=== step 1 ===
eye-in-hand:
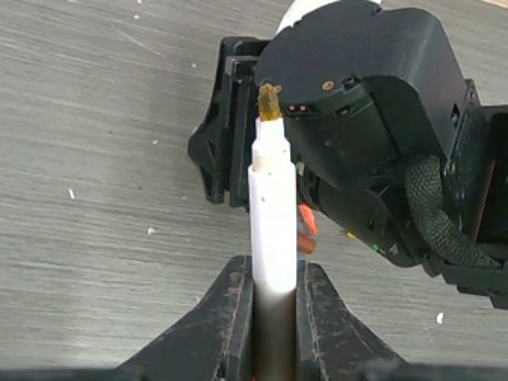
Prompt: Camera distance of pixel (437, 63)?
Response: 21.0 centimeters.

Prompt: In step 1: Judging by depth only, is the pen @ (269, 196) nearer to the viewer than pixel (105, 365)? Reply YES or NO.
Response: YES.

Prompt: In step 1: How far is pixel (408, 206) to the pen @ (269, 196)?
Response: 14.9 centimeters.

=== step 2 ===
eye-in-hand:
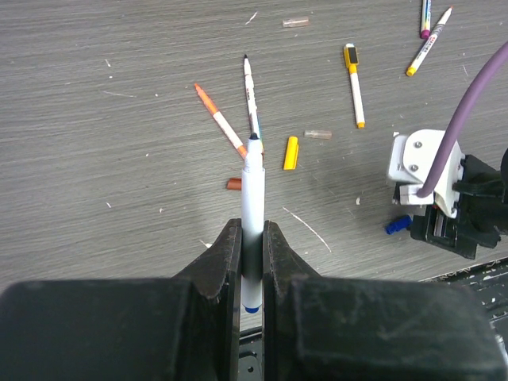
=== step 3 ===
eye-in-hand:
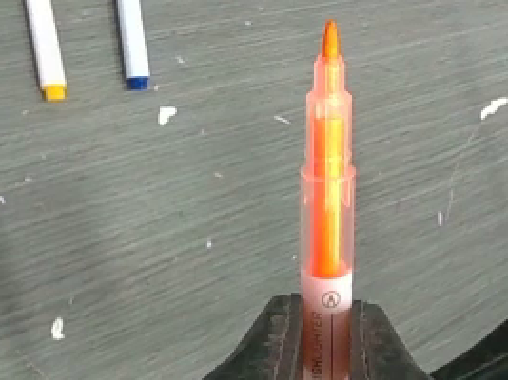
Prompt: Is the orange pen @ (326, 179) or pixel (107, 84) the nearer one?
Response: The orange pen @ (326, 179).

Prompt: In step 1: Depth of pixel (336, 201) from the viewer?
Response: 27.5 centimeters.

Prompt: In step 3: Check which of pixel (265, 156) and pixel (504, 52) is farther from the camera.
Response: Pixel (504, 52).

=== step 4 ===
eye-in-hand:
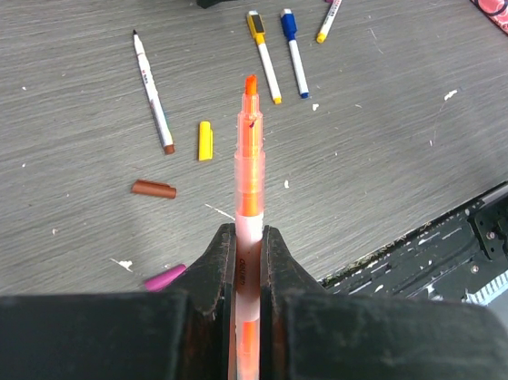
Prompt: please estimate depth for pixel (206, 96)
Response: 38.6 centimeters.

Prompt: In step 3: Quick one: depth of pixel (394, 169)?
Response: 42.5 centimeters.

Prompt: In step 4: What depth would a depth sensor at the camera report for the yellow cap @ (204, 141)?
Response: 36.8 centimeters.

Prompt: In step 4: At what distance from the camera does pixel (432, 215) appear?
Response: 47.6 centimeters.

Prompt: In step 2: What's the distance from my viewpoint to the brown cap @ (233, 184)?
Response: 35.6 centimeters.

